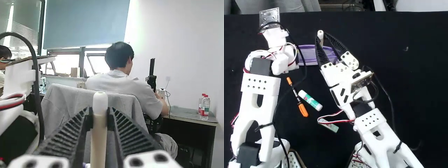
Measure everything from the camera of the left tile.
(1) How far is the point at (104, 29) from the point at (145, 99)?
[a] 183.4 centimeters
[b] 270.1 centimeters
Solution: [a] 183.4 centimeters
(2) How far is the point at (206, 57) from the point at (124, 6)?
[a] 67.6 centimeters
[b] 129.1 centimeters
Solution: [b] 129.1 centimeters
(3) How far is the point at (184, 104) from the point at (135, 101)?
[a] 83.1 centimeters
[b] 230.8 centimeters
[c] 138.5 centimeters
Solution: [c] 138.5 centimeters
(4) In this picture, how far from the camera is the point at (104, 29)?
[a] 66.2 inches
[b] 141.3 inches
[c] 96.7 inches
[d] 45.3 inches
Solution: [c] 96.7 inches
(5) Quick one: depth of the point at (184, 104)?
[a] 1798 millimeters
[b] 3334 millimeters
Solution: [a] 1798 millimeters
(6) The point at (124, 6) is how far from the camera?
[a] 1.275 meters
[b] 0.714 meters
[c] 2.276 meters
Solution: [c] 2.276 meters
